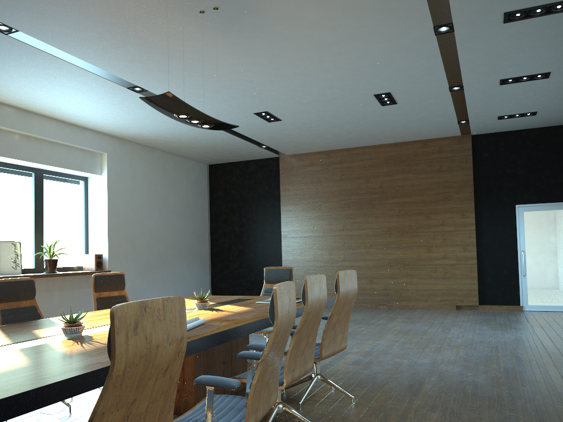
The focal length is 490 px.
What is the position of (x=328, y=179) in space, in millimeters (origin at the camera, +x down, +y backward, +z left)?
(-1267, -11518, -1112)

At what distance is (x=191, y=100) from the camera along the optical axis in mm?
7619

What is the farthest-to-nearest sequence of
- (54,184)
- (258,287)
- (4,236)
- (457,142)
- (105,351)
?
(258,287), (457,142), (54,184), (4,236), (105,351)

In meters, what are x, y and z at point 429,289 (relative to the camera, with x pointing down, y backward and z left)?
(1.21, -10.55, -3.20)

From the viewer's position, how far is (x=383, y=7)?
4.88m

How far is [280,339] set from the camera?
8.53 feet

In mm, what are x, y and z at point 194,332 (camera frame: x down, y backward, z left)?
(622, -3050, 542)

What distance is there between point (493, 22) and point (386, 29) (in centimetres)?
113

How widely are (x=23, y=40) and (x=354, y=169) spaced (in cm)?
746

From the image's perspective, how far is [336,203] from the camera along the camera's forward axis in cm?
1143

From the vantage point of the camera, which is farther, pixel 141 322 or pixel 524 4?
pixel 524 4

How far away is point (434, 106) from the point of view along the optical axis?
828 cm

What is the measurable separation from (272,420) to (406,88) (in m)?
5.43

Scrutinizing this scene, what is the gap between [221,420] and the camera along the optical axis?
253cm

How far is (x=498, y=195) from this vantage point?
10151 mm

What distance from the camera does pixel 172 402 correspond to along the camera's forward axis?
2.00 meters

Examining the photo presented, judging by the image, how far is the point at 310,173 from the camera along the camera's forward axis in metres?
11.7

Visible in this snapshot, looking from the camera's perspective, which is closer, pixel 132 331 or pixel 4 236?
pixel 132 331

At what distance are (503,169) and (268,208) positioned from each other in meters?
5.41

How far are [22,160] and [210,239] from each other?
18.4ft

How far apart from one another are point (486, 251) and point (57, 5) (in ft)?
29.1

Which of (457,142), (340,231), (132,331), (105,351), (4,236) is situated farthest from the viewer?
(340,231)

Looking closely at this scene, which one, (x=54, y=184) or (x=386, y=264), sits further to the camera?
(x=386, y=264)
